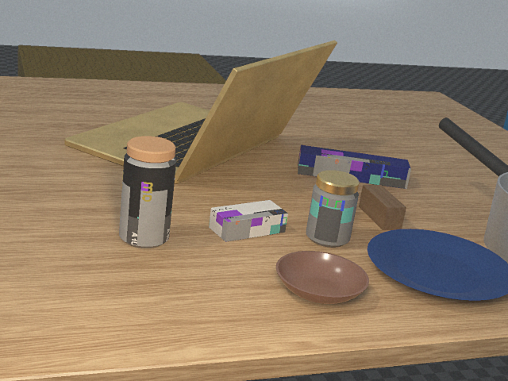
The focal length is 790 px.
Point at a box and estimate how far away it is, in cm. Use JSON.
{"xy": [248, 220], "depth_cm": 107.0}
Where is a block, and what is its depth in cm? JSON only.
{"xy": [382, 207], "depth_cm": 116.7}
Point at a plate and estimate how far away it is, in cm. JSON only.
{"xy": [440, 263], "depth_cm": 107.7}
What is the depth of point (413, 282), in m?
1.01
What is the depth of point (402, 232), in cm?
112.5
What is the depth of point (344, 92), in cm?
187.7
